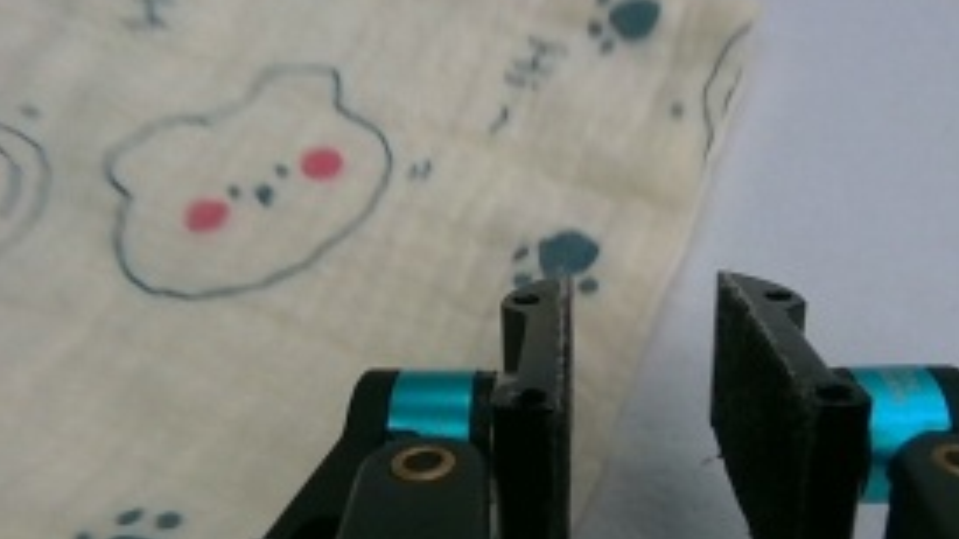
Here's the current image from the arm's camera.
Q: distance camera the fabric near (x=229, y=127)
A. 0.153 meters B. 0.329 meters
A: A.
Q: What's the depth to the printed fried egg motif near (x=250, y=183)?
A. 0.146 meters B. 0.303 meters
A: A.
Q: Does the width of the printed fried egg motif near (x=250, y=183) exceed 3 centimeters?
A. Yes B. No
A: A.
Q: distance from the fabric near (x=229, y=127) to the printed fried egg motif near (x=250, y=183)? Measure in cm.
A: 1.7 centimeters
